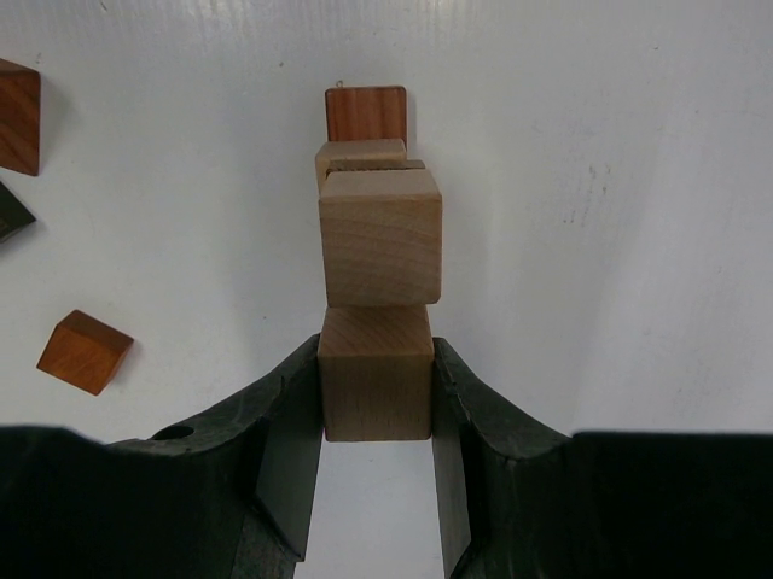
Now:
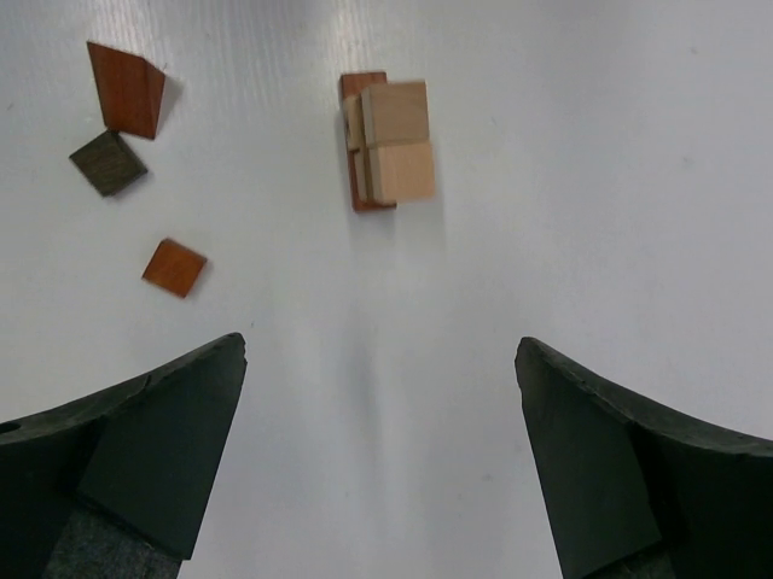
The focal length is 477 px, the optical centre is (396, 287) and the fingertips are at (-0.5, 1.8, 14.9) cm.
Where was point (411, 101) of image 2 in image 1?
[407, 235]
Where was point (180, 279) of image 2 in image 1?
[90, 373]
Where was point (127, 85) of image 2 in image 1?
out of view
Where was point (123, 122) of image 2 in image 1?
out of view
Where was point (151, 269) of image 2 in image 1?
[48, 358]
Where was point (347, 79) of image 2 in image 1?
[336, 96]
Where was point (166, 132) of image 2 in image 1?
[54, 163]
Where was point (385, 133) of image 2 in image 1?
[349, 294]
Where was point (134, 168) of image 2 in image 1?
[18, 218]
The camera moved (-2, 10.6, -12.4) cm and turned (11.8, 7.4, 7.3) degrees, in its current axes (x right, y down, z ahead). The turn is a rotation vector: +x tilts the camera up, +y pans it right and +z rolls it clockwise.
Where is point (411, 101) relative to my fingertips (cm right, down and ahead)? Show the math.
Match in image 1: (407, 235)
Lens distortion: small
Corrected for the turn = (407, 235) rotated by (-11.8, -7.4, -7.3) degrees = (345, 336)
Parallax in y = 336 − 101 = 235 px
Pixels from centre = 336 − 287 = 49 px
Depth = (focal length × move down − pixels from centre × move ahead) / parallax = (477 × 10.6 − 49 × (-12.4)) / 235 = (5056.2 − (-607.6)) / 235 = 5663.8 / 235 = 24.1 cm
Right of the camera = (x − centre x) × depth / focal length = (411 − 396) × 24.1 / 477 = 0.8 cm
Down from the camera = (y − centre y) × depth / focal length = (101 − 287) × 24.1 / 477 = -9.4 cm
Offset = (right, down, depth) − fingertips = (0.8, -9.4, 24.1) − (-0.5, 1.8, 14.9) = (1.3, -11.2, 9.2) cm
Would the fingertips close on that exact spot? no
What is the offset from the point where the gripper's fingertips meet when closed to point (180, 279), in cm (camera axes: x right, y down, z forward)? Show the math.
Match in image 1: (90, 373)
Lens distortion: small
Corrected for the turn = (90, 373) rotated by (-11.8, -7.4, -7.3) degrees = (-11, 546)
Parallax in y = 546 − 279 = 267 px
Pixels from centre = 546 − 287 = 259 px
Depth = (focal length × move down − pixels from centre × move ahead) / parallax = (477 × 10.6 − 259 × (-12.4)) / 267 = (5056.2 − (-3211.6)) / 267 = 8267.8 / 267 = 31.0 cm
Right of the camera = (x − centre x) × depth / focal length = (180 − 396) × 31.0 / 477 = -14.0 cm
Down from the camera = (y − centre y) × depth / focal length = (279 − 287) × 31.0 / 477 = -0.5 cm
Offset = (right, down, depth) − fingertips = (-14.0, -0.5, 31.0) − (-0.5, 1.8, 14.9) = (-13.5, -2.3, 16.1) cm
Would the fingertips close on that exact spot? no
